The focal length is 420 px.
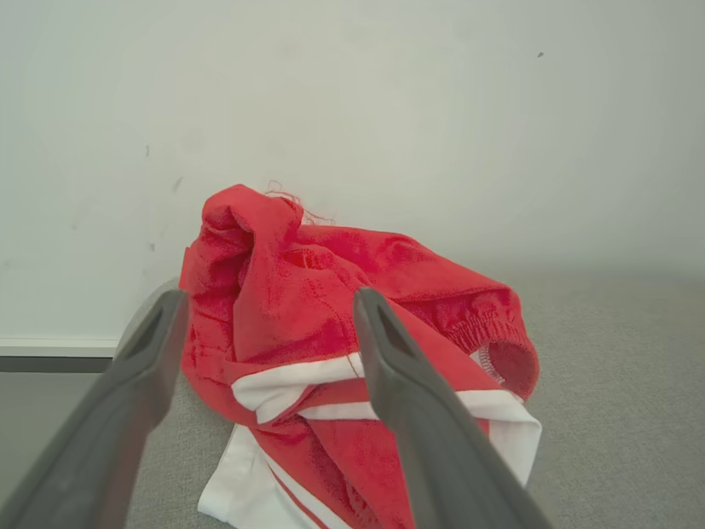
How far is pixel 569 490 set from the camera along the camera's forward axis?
253mm

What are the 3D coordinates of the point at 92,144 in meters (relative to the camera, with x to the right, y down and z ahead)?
(-0.260, -0.122, 0.389)

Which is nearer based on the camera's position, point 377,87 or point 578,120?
point 377,87

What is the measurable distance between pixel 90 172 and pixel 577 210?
57.3 centimetres

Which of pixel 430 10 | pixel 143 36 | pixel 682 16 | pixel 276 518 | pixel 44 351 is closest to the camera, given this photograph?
pixel 276 518

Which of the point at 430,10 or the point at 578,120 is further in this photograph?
the point at 578,120

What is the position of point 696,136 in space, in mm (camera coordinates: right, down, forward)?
(387, -144, 528)

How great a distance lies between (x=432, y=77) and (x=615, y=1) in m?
0.17

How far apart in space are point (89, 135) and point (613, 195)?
60.2 centimetres

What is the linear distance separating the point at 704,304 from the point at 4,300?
81.2 centimetres

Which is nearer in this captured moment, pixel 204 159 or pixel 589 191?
pixel 204 159

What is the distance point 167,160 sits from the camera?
41.6cm

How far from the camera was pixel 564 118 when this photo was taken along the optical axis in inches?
19.01

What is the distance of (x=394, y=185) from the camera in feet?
1.61

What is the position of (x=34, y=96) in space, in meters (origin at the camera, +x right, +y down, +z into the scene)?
(-0.296, -0.159, 0.353)

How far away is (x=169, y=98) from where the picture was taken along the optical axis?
0.38 meters

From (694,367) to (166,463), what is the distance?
16.87 inches

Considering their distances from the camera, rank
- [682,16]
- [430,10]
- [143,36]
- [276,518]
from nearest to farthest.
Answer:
[276,518]
[143,36]
[430,10]
[682,16]

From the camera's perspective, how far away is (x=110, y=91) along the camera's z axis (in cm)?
36.7

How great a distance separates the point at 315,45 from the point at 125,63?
0.17m

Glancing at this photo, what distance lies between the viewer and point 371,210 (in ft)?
1.65

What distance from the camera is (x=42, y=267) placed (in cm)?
45.5

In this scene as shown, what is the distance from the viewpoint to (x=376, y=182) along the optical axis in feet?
1.58
